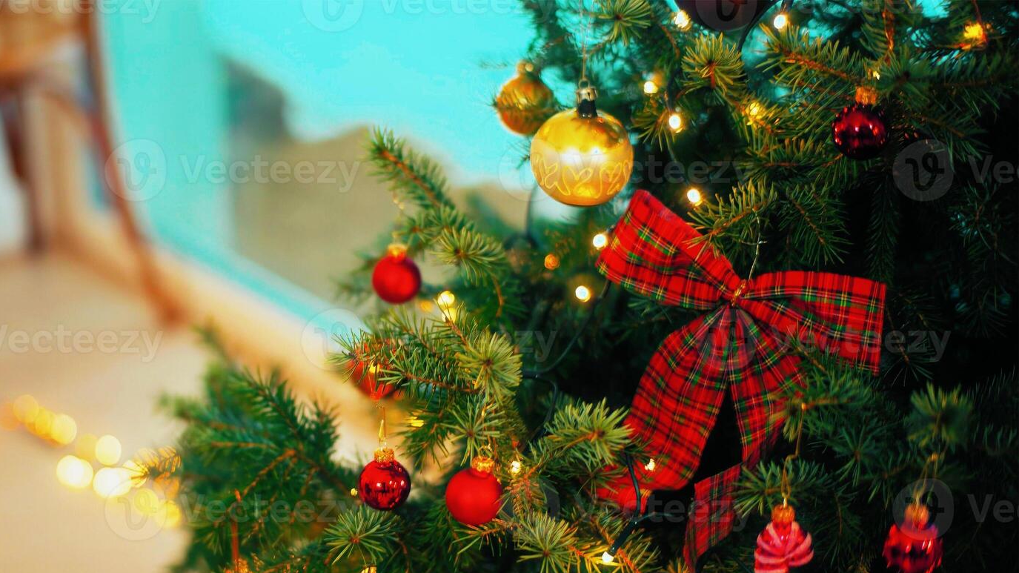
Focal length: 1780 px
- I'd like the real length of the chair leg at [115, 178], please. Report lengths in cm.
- about 38.5 cm
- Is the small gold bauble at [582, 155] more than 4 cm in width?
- yes
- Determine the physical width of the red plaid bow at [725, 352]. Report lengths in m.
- about 0.172 m
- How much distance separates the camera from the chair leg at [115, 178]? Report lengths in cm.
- about 217.6 cm
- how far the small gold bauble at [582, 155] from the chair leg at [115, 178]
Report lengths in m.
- about 1.194 m
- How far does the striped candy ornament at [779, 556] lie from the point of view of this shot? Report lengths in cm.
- about 98.8 cm
